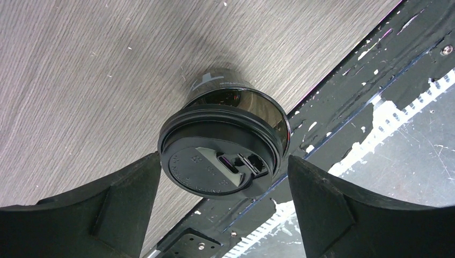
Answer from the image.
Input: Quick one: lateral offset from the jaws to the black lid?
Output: 0.002m left
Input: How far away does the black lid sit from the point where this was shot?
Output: approx. 0.140m
